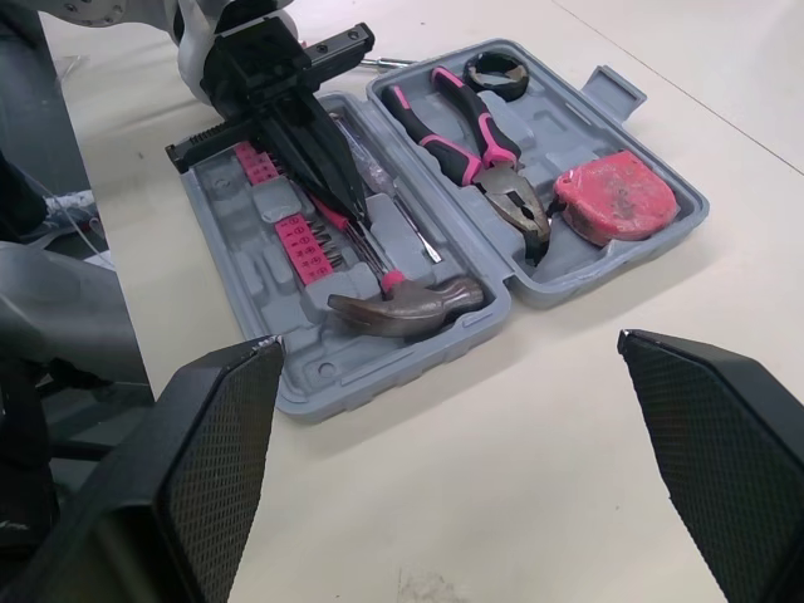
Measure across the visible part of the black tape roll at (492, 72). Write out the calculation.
Real size ≈ 4.4 cm
Endpoints: (467, 64), (526, 83)
Size in the image = √((526 - 467)² + (83 - 64)²) = 62 px
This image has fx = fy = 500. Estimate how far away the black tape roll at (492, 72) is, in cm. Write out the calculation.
Depth = focal length × real size / size in the image = 500 × 4.4 / 62 = 35.5 cm
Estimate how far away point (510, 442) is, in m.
0.221
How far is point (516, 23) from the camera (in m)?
0.417
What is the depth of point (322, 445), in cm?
21.9
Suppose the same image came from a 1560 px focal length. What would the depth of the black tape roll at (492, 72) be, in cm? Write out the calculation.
Depth = focal length × real size / size in the image = 1560 × 4.4 / 62 = 110.7 cm
